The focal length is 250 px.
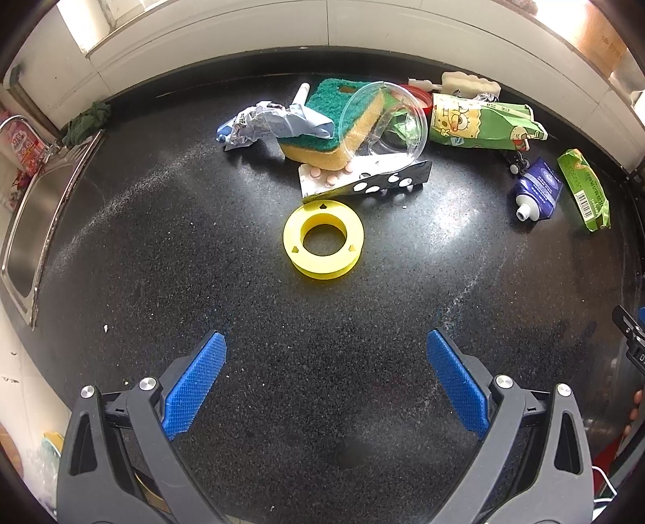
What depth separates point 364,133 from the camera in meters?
0.194

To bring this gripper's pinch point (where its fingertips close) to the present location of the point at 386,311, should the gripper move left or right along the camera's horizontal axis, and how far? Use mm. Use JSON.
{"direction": "right", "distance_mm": 46}

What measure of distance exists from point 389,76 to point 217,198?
0.889 feet

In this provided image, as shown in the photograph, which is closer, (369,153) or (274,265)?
(274,265)

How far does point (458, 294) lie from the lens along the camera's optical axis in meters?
0.172

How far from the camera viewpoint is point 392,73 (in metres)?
0.252

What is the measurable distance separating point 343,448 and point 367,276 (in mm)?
131

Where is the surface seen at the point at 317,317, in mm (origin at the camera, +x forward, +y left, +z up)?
(173, 4, -39)

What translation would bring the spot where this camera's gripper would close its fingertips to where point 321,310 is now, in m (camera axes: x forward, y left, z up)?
(0.044, 0.001, 0.000)

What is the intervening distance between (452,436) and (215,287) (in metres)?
0.223

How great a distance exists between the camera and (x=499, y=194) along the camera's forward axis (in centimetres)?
20.0

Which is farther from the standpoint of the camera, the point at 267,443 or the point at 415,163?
the point at 415,163

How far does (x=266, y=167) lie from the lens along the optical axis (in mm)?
217

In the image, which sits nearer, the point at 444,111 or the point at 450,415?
the point at 450,415

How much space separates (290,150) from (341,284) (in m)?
0.122

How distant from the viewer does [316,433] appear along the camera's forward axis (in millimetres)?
146

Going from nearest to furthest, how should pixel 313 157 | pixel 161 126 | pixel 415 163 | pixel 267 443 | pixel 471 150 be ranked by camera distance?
pixel 267 443
pixel 415 163
pixel 313 157
pixel 471 150
pixel 161 126

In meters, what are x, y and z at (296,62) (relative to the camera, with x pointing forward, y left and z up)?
(0.255, 0.036, 0.270)

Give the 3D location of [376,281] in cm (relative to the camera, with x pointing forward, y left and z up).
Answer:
(17.9, -3.9, -1.5)

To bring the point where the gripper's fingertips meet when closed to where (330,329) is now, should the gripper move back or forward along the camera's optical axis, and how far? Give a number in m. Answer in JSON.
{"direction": "forward", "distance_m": 0.039}

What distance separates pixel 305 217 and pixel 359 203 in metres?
0.051

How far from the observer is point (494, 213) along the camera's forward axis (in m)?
0.193

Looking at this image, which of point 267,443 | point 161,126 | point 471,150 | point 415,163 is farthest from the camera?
point 161,126

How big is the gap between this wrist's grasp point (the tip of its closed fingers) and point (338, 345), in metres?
0.044

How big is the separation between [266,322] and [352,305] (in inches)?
2.48

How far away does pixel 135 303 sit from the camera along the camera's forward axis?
18.0 centimetres

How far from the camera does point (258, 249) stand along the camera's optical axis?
7.51 inches
